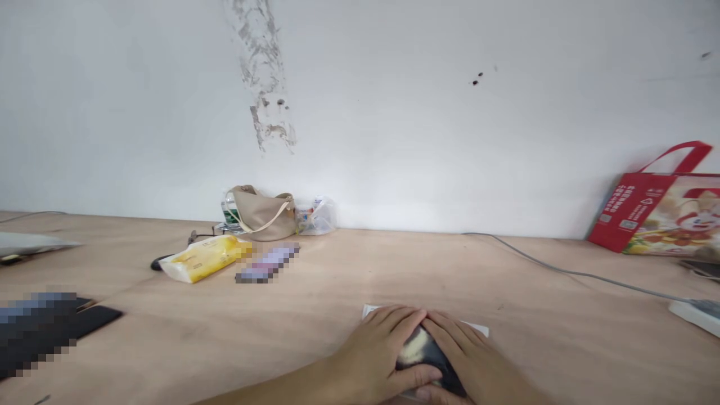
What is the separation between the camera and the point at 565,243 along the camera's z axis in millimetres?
548

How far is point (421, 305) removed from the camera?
33.2 centimetres

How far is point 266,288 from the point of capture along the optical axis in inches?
14.84

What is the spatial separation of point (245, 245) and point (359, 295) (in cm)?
37.8

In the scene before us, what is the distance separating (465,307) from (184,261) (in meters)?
0.595

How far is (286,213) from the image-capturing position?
25.93 inches

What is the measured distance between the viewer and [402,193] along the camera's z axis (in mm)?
883

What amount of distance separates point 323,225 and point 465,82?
1377 mm

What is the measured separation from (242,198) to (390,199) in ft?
1.949

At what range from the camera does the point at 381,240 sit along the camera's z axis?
58.6 cm

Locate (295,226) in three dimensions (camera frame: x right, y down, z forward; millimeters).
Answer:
(-260, 113, 630)

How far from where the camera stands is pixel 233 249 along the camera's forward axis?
0.475m

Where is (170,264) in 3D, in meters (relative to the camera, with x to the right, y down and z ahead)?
(-0.439, 0.183, 0.395)

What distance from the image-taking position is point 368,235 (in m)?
0.630

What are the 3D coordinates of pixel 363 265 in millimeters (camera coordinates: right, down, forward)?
(-12, 213, 449)

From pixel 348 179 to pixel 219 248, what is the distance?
0.601 metres

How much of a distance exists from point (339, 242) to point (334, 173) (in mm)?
489

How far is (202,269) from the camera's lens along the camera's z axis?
0.405 meters

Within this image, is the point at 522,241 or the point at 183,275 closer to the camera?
the point at 183,275
